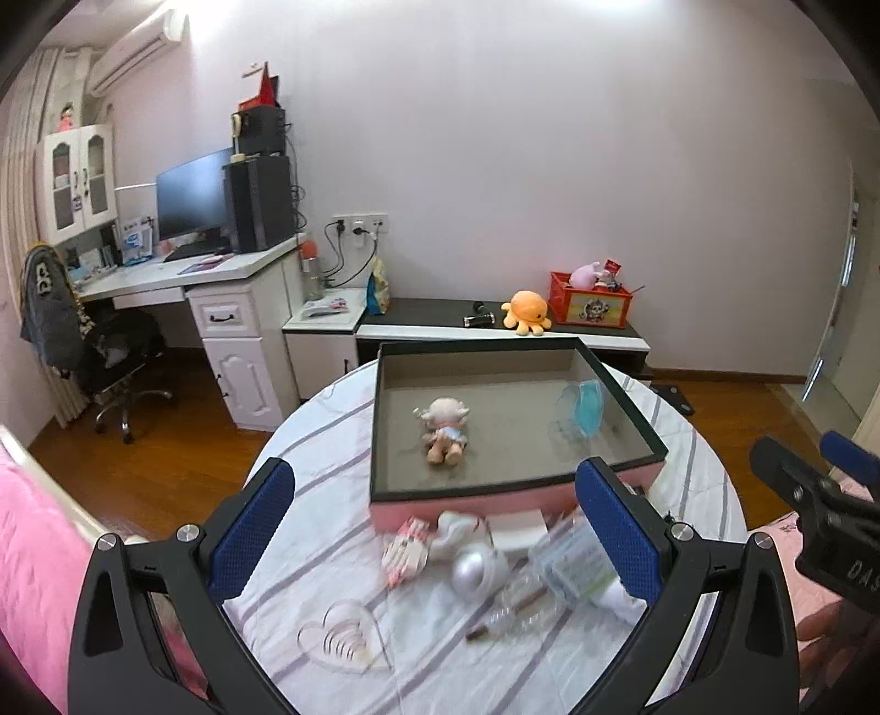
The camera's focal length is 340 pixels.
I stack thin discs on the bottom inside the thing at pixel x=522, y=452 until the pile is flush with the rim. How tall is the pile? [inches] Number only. 2
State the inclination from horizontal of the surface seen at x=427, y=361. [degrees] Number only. 79
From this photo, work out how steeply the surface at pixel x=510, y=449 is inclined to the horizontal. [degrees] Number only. 0
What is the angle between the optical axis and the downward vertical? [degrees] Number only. 58
